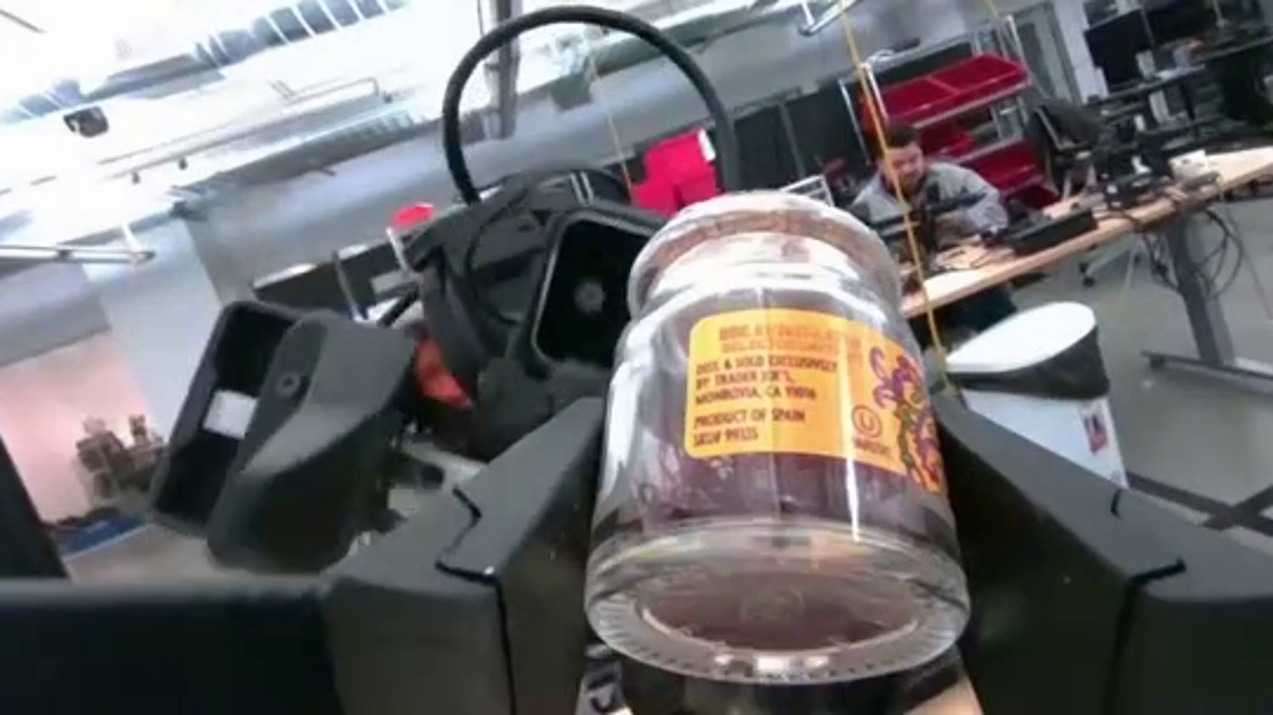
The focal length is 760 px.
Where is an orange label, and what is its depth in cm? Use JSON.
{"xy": [805, 386], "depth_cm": 7.8}
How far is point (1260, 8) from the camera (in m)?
4.79
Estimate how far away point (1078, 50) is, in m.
4.94
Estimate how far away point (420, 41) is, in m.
4.04
